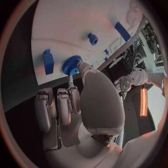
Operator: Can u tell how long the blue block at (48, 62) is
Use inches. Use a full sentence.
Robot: Judging from the image, the blue block at (48, 62) is about 1.2 inches long.
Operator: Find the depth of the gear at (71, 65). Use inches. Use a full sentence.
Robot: The distance from the camera to the gear at (71, 65) comes out to 4.7 inches.
